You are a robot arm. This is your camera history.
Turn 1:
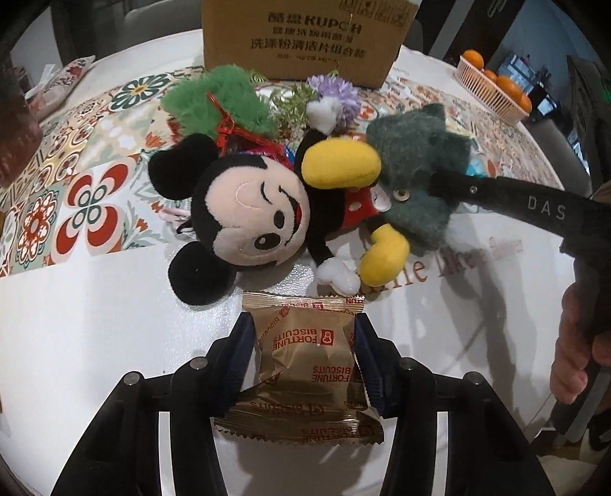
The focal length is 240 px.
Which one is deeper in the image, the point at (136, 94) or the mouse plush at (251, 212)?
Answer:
The point at (136, 94).
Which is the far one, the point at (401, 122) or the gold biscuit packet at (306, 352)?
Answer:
The point at (401, 122).
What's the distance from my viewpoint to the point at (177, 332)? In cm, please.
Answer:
12.2 centimetres.
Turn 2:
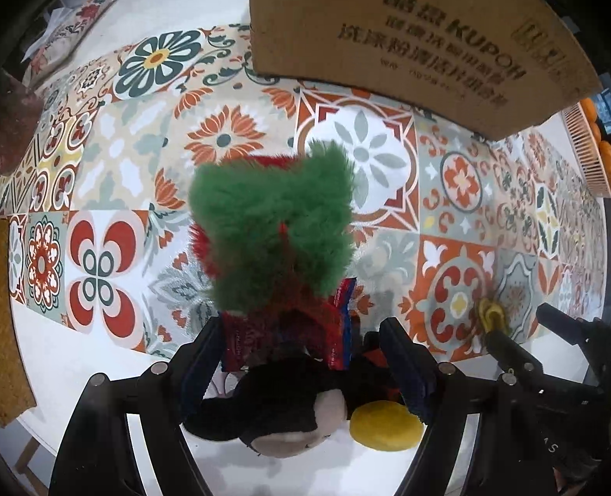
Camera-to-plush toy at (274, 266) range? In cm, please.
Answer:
9.2 centimetres.
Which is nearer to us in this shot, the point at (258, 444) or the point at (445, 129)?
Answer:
The point at (258, 444).
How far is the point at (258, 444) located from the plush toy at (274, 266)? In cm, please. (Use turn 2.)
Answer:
8.4 centimetres.
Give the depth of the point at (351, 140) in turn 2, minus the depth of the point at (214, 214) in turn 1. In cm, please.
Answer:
5.3 centimetres.
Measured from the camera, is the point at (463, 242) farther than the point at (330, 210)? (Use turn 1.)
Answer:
Yes.
